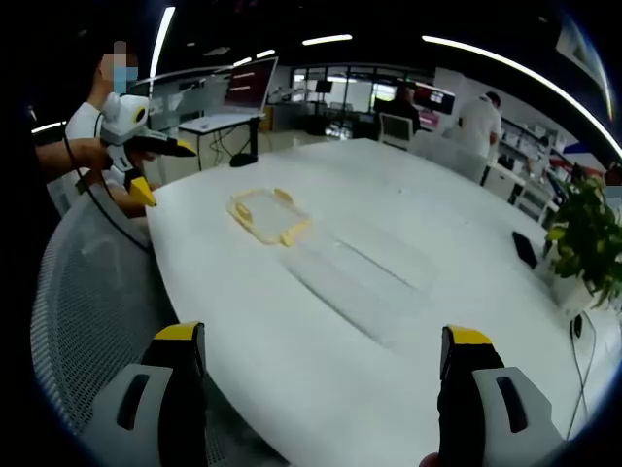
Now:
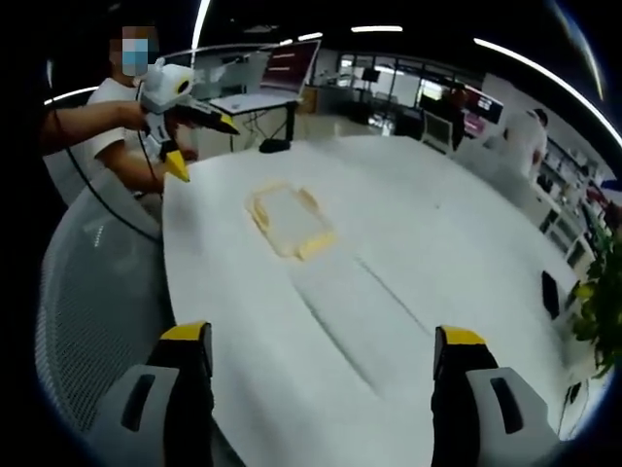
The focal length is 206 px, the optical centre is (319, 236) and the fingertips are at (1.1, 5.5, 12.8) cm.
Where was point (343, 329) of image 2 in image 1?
[336, 295]
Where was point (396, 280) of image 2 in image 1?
[376, 253]
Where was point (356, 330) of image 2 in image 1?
[348, 295]
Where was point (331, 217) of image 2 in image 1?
[307, 209]
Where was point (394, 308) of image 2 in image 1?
[381, 275]
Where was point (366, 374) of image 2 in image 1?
[367, 330]
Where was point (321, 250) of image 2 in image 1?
[303, 236]
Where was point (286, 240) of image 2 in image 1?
[269, 232]
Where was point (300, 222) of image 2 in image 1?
[280, 216]
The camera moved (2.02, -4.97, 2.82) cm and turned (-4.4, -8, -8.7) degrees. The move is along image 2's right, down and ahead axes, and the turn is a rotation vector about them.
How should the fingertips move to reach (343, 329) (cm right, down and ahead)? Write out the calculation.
In image 1: (336, 295)
Lens distortion: too large to triangulate
Depth ≈ 23.0 cm
Right of the camera ≈ 2.9 cm
Down from the camera ≈ 11.2 cm
Offset = (right, down, depth) − fingertips = (2.9, 11.2, 23.0) − (1.1, 5.5, 12.8) = (1.8, 5.7, 10.2) cm
Would the fingertips close on that exact spot? no
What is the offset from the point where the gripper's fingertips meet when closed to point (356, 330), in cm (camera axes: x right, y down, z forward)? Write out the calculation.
In image 1: (348, 295)
Lens distortion: too large to triangulate
Depth ≈ 23.0 cm
Right of the camera ≈ 4.5 cm
Down from the camera ≈ 11.4 cm
Offset = (right, down, depth) − fingertips = (4.5, 11.4, 23.0) − (1.1, 5.5, 12.8) = (3.4, 5.9, 10.2) cm
Would the fingertips close on that exact spot? no
